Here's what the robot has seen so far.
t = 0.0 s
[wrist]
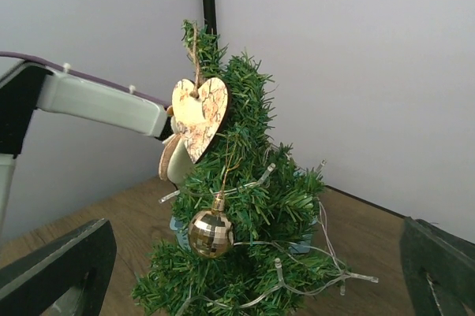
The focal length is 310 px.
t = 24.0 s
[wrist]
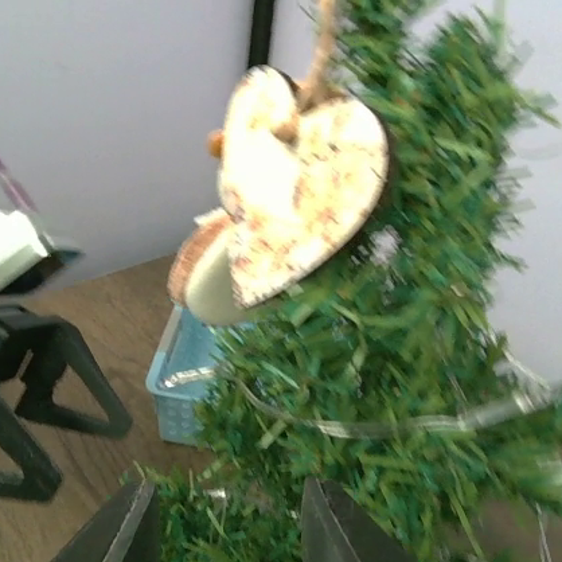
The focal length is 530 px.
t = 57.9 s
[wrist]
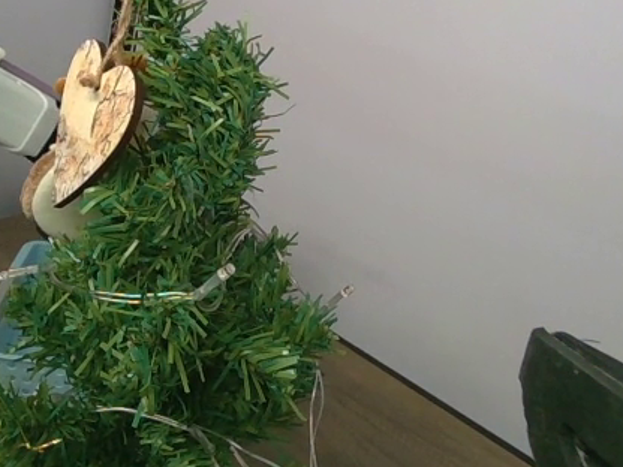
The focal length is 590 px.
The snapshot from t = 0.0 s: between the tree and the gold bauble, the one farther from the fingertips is the tree.
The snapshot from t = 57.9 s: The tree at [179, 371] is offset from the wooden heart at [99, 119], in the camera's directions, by 3.9 cm right, 9.9 cm down and 3.6 cm back.
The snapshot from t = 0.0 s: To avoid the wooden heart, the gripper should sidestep right.
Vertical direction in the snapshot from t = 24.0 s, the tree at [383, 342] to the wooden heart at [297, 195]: up.
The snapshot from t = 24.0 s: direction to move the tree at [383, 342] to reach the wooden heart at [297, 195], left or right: left
